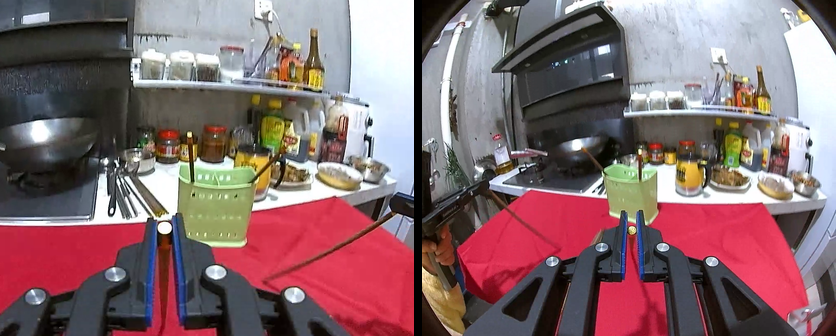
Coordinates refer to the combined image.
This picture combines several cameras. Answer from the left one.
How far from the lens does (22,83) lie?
659 millimetres

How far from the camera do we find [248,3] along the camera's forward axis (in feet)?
2.791

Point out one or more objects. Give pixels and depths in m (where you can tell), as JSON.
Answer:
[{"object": "green holder", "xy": [216, 212], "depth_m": 0.444}, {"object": "red cloth", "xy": [39, 278], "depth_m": 0.308}, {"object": "chopstick", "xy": [163, 282]}, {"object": "wok", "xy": [47, 142]}]

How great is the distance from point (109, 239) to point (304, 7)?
118.7 centimetres

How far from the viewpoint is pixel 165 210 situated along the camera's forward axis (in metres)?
0.572

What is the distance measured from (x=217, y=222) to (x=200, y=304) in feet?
1.274

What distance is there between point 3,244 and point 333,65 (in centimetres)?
142.1

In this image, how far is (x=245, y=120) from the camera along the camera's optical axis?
1006mm

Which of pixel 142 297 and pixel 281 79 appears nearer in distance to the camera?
pixel 142 297

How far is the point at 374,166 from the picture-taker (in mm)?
891

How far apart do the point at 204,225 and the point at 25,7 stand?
843 mm

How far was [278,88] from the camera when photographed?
2.879 feet

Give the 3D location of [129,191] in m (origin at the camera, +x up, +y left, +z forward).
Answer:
(-0.065, 0.206, 0.657)

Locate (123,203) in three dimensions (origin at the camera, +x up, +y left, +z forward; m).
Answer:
(-0.087, 0.201, 0.586)

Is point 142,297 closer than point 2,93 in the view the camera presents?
Yes

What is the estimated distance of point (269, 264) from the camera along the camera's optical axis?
426 millimetres

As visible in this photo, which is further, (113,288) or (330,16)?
(330,16)

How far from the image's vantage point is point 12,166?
1.585 ft
